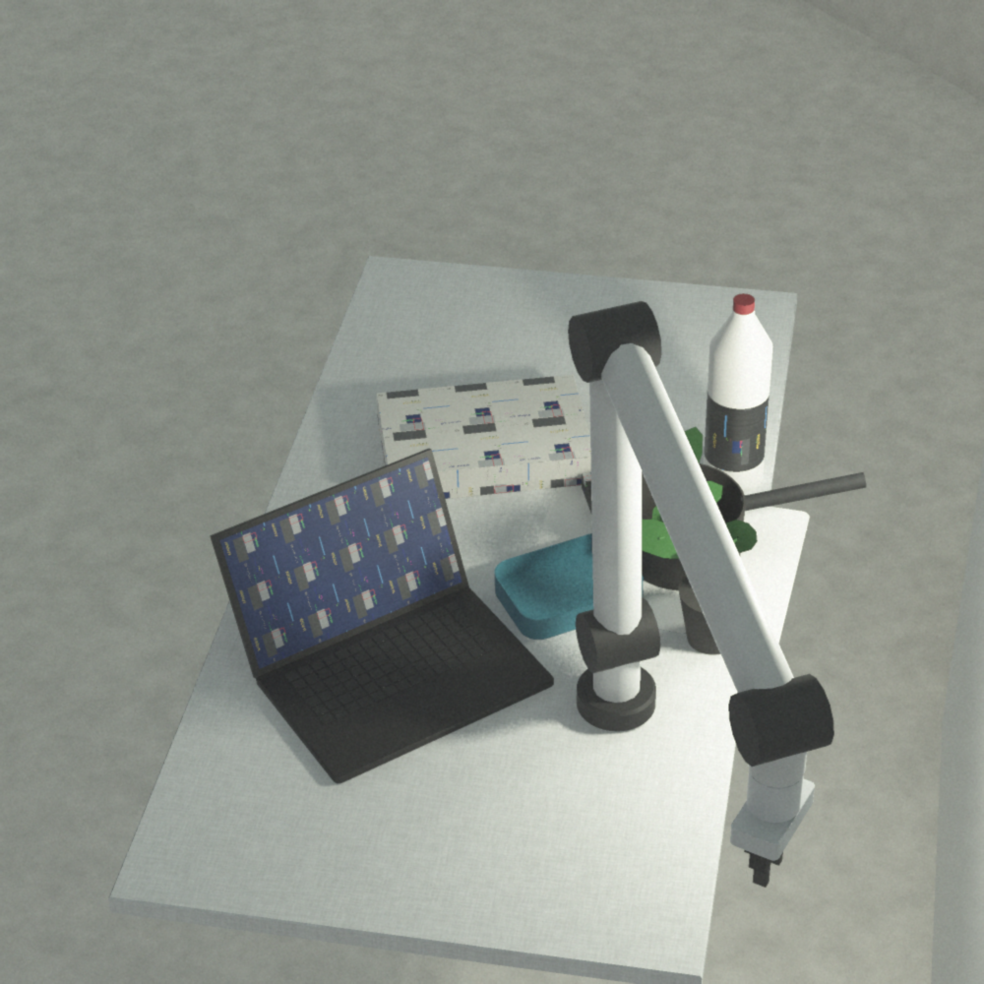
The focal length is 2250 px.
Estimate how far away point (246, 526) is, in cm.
294.4
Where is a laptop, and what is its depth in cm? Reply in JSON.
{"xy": [370, 619], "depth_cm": 304.9}
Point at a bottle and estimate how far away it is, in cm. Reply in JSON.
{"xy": [738, 396], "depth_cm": 316.4}
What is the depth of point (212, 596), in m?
4.533
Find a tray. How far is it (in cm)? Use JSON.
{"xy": [548, 587], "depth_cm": 312.0}
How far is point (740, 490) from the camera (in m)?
3.133
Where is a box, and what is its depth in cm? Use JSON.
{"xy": [491, 434], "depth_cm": 330.9}
